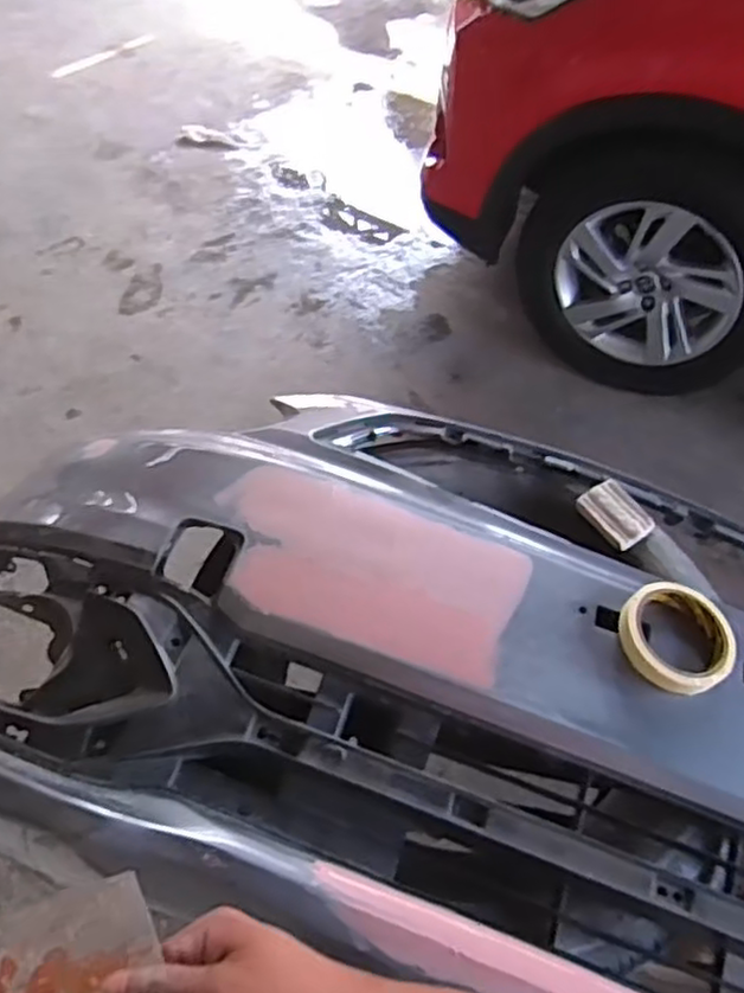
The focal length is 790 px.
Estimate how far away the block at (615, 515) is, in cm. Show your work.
Opposite edges: (590, 488), (641, 541)
Real size ~ 7.8 cm
Size in pixels = sqrt((641 - 590)**2 + (541 - 488)**2) = 74 px
Distance from the camera = focal length * real size / size in pixels = 790 * 7.8 / 74 = 83.3 cm
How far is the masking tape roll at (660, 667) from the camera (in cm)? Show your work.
Opposite edges: (618, 639), (736, 640)
Real size ~ 10.2 cm
Size in pixels = sqrt((736 - 618)**2 + (640 - 639)**2) = 118 px
Distance from the camera = focal length * real size / size in pixels = 790 * 10.2 / 118 = 68.3 cm
